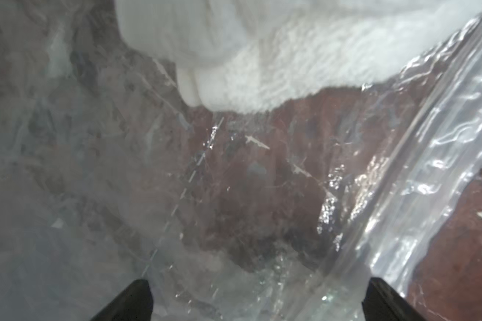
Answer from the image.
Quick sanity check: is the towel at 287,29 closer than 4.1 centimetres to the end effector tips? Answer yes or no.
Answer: No.
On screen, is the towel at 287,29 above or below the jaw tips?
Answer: Above.
